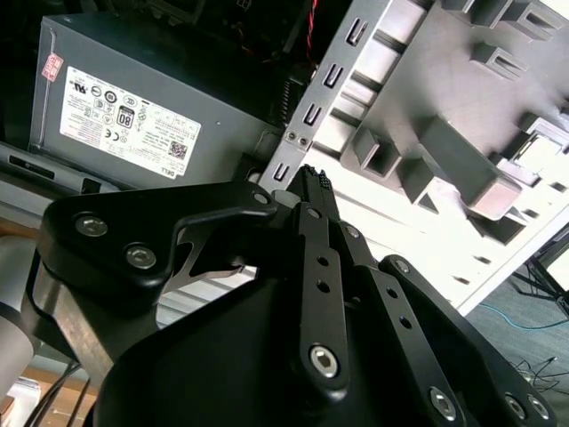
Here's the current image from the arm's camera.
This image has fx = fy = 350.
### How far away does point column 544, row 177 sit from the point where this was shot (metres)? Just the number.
0.384

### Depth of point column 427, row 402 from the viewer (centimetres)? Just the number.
6.3

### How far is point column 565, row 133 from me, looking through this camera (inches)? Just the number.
13.5

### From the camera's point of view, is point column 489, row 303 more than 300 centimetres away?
No

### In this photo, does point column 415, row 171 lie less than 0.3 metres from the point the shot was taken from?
No

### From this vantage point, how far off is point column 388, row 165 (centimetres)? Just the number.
34.2

